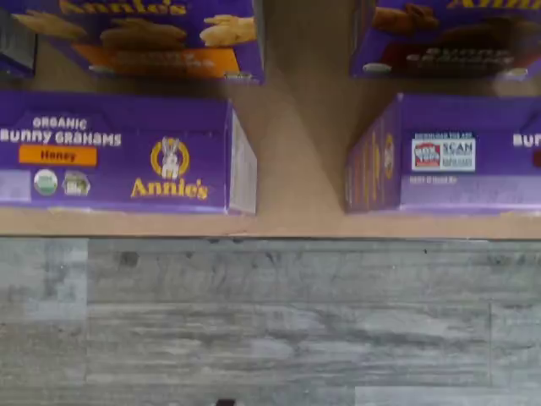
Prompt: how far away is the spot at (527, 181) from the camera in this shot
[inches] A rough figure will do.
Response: ~8 inches

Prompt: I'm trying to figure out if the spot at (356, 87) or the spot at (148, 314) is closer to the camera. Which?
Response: The spot at (356, 87)

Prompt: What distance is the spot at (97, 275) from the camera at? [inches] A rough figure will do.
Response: ~19 inches

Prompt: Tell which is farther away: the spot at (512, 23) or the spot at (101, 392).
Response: The spot at (101, 392)

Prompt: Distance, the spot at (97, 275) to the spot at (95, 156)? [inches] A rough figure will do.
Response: ~12 inches

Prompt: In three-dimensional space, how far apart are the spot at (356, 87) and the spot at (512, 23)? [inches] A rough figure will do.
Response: ~5 inches

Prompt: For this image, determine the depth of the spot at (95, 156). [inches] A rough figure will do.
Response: ~8 inches

